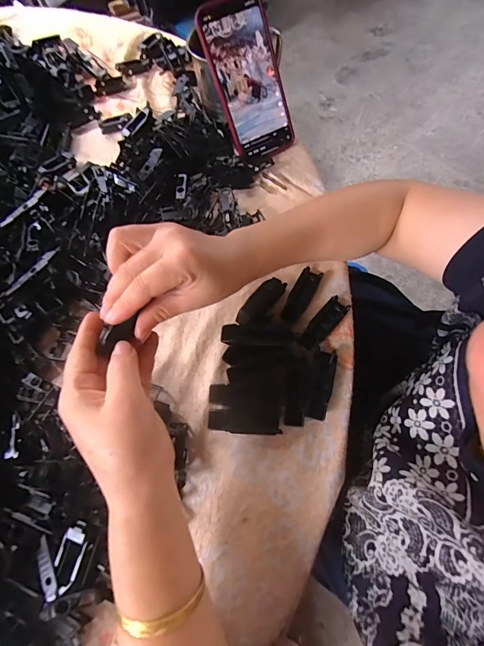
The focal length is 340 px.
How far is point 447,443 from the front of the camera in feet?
0.885

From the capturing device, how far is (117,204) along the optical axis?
37.7 cm

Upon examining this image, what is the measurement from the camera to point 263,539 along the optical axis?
11.66 inches

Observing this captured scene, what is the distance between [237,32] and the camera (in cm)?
34.7

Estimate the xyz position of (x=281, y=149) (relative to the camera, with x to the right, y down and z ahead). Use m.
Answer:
(0.053, -0.225, 0.427)

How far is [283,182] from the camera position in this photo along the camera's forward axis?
1.355 ft

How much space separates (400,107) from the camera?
1.362 metres

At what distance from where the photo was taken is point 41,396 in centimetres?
33.5

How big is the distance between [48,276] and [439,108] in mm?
1681

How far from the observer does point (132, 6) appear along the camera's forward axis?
1278mm

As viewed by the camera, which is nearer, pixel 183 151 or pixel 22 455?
pixel 22 455

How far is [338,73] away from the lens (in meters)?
1.392

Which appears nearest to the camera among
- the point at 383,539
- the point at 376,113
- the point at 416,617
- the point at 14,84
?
the point at 416,617

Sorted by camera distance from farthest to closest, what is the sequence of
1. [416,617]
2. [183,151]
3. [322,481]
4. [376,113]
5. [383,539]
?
[376,113] → [183,151] → [322,481] → [383,539] → [416,617]

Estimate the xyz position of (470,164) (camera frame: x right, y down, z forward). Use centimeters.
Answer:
(93.2, -64.7, 129.7)

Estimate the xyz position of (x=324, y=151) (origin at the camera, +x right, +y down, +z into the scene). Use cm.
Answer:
(33.5, -69.3, 131.7)

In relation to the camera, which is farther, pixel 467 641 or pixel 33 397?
pixel 33 397

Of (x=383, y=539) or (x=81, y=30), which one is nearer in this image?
(x=383, y=539)

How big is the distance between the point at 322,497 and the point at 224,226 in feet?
0.942

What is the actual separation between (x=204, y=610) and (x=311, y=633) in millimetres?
851

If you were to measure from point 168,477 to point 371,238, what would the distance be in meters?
0.290

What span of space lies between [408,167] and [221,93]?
1.218m

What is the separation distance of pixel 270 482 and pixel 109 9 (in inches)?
75.67
